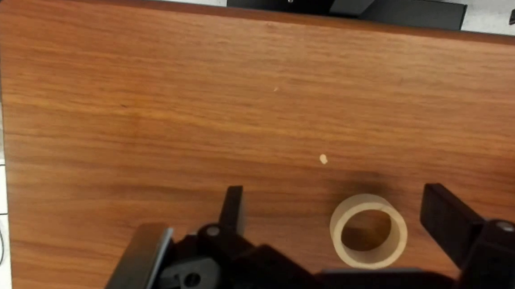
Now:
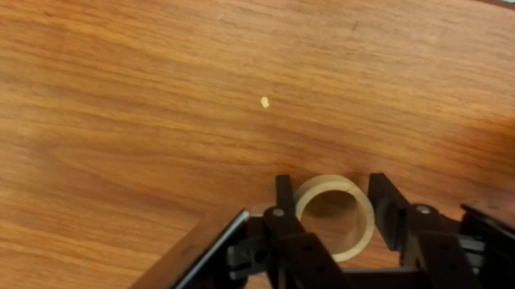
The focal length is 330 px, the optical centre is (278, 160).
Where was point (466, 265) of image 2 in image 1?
on the gripper
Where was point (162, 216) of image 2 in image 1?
hidden
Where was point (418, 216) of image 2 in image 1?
on the gripper
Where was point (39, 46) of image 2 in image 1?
[119, 134]
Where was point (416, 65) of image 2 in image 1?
[461, 110]
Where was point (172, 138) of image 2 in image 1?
hidden
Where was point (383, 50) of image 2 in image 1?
[428, 100]
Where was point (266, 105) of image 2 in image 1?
[325, 162]
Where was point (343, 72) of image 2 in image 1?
[393, 124]
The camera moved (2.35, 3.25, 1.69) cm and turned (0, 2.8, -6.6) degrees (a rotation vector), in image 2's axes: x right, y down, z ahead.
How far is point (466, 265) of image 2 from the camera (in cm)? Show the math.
Match in image 1: it moves with the camera, so can't triangulate
Depth ~ 8.8 cm
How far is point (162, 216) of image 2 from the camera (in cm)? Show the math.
Match in image 1: hidden, so can't triangulate
Depth ~ 18.7 cm
